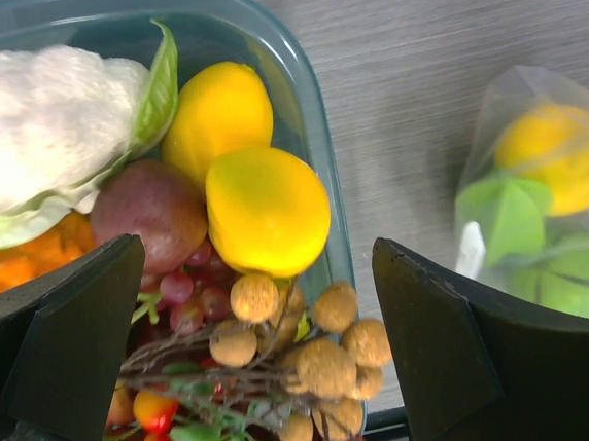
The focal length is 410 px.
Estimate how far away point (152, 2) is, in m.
0.186
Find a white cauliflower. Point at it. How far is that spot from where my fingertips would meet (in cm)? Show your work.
Where the fingertips would meet: at (256, 246), depth ≈ 14.9 cm
White cauliflower: at (30, 122), depth ≈ 17.0 cm
Ahead = object depth - fingertip depth = 17.0 - 14.9 = 2.1 cm
Right of the fingertips ≈ -9.7 cm
Down from the fingertips ≈ -5.0 cm
Total distance = sqrt(ahead^2 + right^2 + down^2) = sqrt(2.1^2 + (-9.7)^2 + (-5.0)^2) = 11.1 cm
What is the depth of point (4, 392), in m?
0.069
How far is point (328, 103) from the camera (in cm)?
28.5
